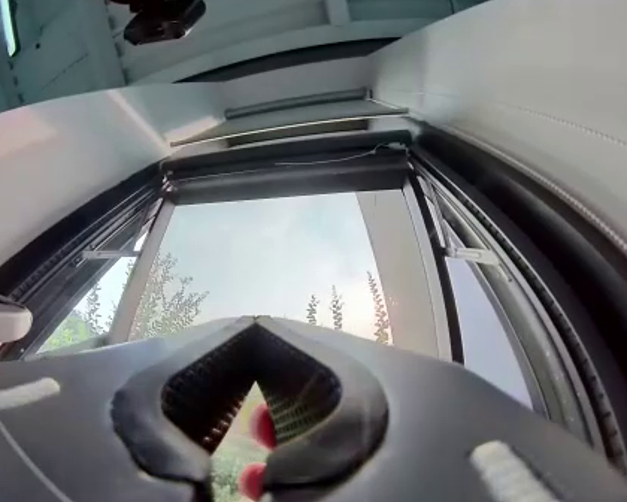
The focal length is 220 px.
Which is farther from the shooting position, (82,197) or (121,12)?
(121,12)

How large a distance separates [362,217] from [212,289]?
367 mm

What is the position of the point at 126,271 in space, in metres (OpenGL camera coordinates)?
(-0.446, -0.069, -0.439)

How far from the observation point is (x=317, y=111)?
0.833 metres

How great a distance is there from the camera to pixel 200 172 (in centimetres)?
52.3

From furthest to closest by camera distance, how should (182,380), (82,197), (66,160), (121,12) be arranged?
(121,12), (82,197), (66,160), (182,380)

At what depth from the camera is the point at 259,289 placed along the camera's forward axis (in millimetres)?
460

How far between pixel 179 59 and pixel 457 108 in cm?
166.7

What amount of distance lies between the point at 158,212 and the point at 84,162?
0.795 ft

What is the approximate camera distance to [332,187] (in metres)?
0.540

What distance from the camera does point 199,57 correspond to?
87.8 centimetres

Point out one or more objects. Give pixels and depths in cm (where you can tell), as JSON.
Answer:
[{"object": "insect screen", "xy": [287, 180], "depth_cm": 52.7}, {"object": "small red spots", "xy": [260, 425]}]

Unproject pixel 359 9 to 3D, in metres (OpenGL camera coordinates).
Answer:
(0.353, 1.294, -0.871)

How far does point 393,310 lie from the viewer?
0.435 metres

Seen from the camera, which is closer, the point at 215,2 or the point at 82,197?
the point at 82,197

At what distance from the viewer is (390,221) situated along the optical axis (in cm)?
51.5

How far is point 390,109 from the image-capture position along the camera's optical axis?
560 mm

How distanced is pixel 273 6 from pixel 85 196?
146.3 cm
